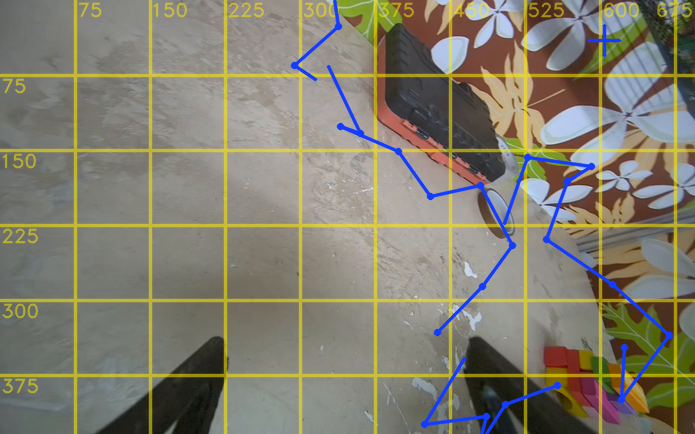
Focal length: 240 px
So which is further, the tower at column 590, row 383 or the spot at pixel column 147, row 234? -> the tower at column 590, row 383
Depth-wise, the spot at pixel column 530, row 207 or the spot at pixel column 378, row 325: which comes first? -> the spot at pixel column 378, row 325
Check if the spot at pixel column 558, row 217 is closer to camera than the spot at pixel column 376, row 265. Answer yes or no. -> no
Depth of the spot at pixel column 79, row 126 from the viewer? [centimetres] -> 16.7 centimeters
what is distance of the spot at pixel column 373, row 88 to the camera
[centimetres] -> 40.2 centimeters
